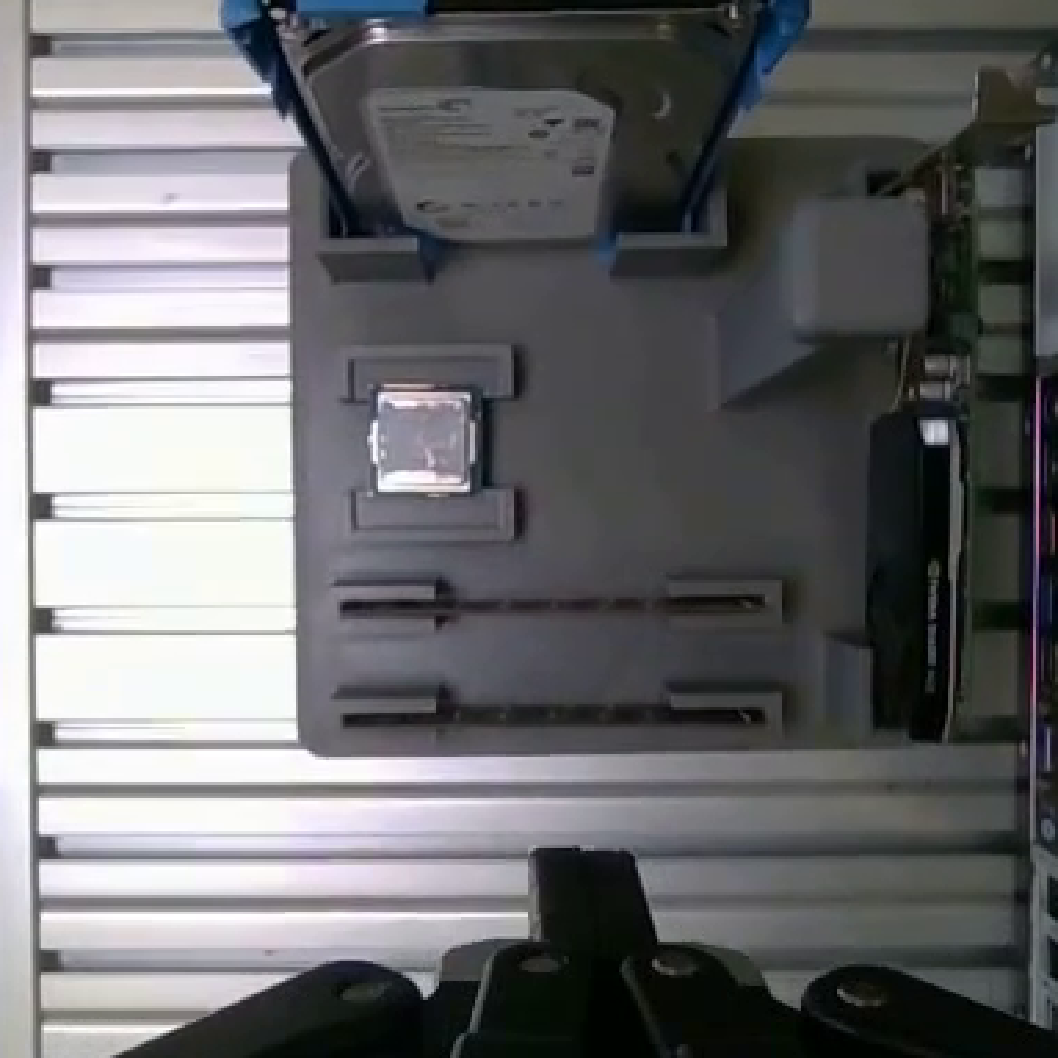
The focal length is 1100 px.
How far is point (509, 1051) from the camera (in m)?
0.091
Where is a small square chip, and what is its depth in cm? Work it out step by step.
Pixel: (421, 440)
Edges: (425, 388), (425, 495)
Span in the image = 495 − 388 = 107 px
Physical span ≈ 3.5 cm
Depth = focal length × physical span ÷ span in the image = 1100 × 3.5 ÷ 107 = 36.0 cm
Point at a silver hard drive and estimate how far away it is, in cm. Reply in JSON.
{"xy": [498, 136], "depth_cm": 27.2}
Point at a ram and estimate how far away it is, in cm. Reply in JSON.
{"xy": [556, 609], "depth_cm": 36.6}
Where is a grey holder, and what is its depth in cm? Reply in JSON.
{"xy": [578, 424], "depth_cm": 36.7}
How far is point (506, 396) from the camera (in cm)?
36.0
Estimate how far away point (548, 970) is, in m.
0.110
